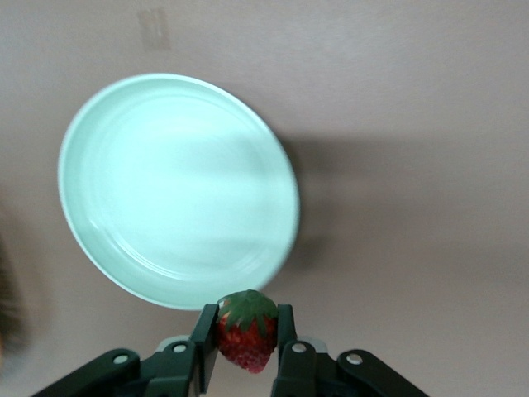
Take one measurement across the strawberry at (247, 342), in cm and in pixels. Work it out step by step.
Real span ≈ 3.3 cm
Opposite edges: (247, 291), (247, 370)
Apparent span = 370 - 291 = 79 px
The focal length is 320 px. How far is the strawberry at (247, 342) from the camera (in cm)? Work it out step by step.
Depth = focal length * real span / apparent span = 320 * 3.3 / 79 = 13.4 cm
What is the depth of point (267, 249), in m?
0.270
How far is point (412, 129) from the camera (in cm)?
24.1
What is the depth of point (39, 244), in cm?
31.8
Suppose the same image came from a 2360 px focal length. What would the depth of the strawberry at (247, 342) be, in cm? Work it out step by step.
Depth = focal length * real span / apparent span = 2360 * 3.3 / 79 = 98.6 cm
